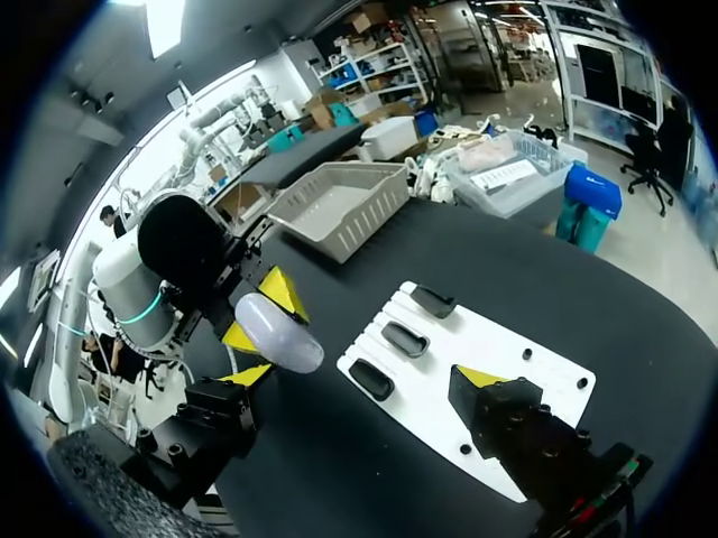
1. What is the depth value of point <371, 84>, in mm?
2798
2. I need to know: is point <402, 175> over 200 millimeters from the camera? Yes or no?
yes
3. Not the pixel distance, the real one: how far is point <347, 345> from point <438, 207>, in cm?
31.0
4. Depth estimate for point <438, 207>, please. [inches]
17.1
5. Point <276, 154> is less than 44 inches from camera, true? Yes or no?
no
